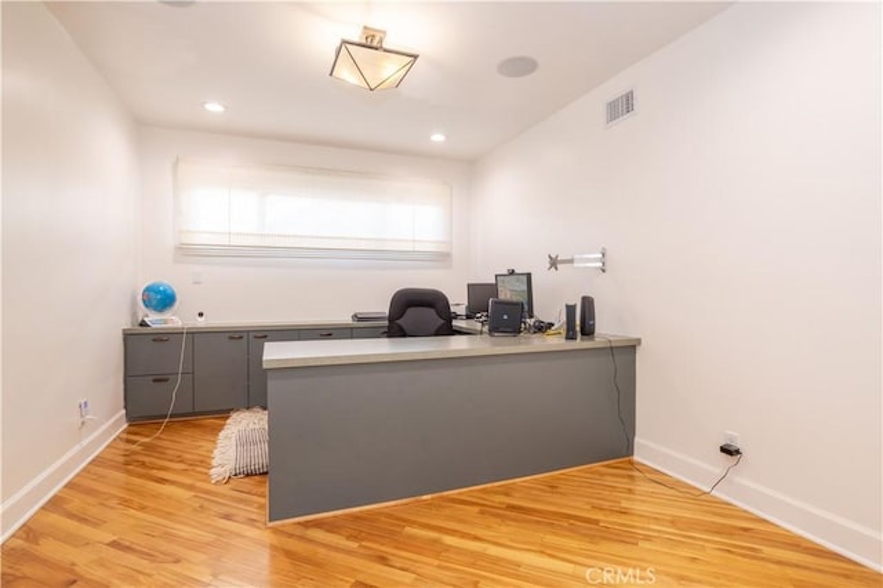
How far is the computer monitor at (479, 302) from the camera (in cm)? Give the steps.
Edge pixels: (473, 282), (473, 317)
True size ≈ 33.7 cm
Apparent size = 317 - 282 = 35 px
Focal length ≈ 430 px
Depth = focal length · true size / apparent size = 430 · 33.7 / 35 = 414.0 cm
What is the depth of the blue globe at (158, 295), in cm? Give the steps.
Edge pixels: (140, 297), (177, 297)
True size ≈ 31.7 cm
Apparent size = 177 - 140 = 37 px
Depth = focal length · true size / apparent size = 430 · 31.7 / 37 = 368.4 cm
